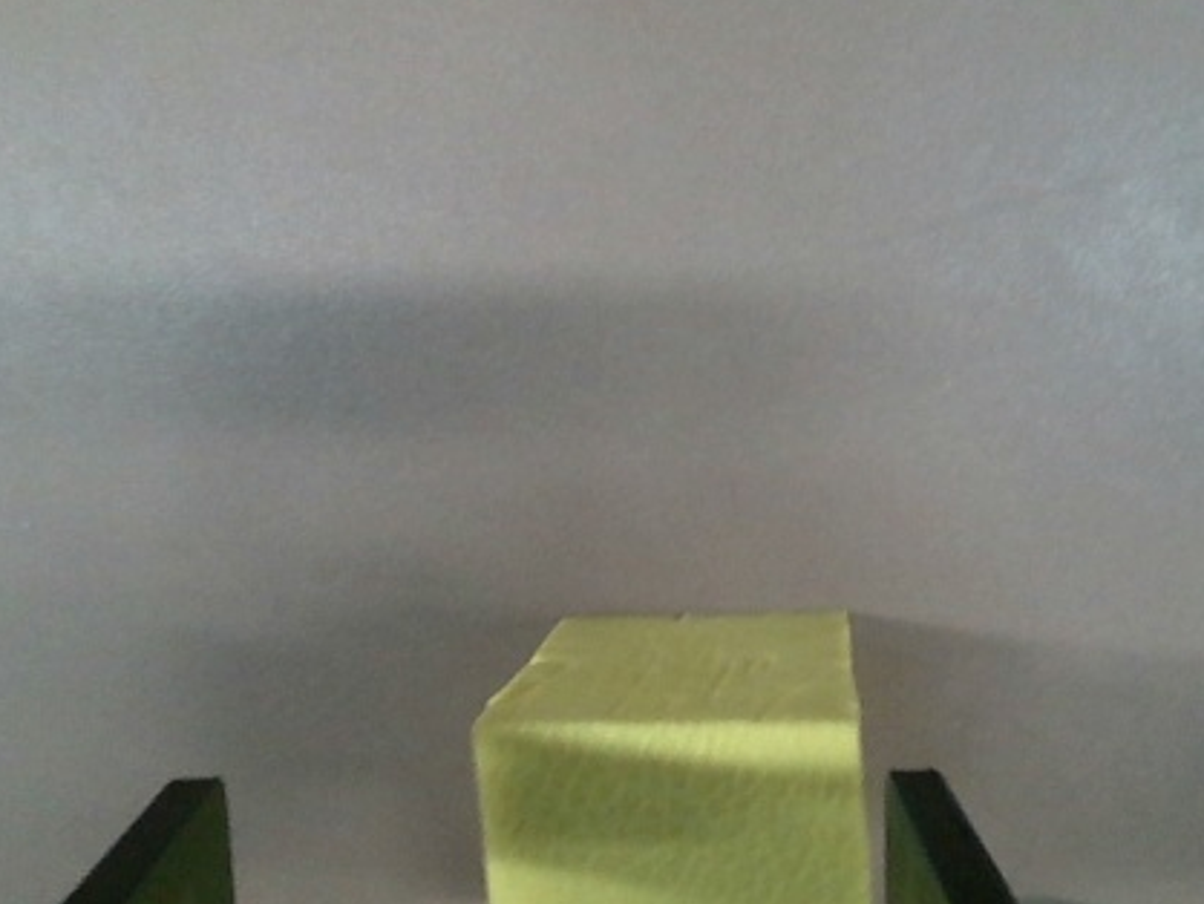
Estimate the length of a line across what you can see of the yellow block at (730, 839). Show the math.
Physical span ≈ 5.8 cm
Endpoints: (488, 854), (864, 831)
Span in the image = sqrt((864 - 488)^2 + (854 - 831)^2) = 377 px
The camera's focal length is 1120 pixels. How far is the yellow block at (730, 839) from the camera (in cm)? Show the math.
Distance from the camera = focal length * physical span / span in the image = 1120 * 5.8 / 377 = 17.2 cm
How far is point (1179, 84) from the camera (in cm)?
21.0
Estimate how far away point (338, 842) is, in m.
0.248
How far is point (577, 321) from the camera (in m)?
0.232
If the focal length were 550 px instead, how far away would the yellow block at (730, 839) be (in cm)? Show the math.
Distance from the camera = focal length * physical span / span in the image = 550 * 5.8 / 377 = 8.5 cm
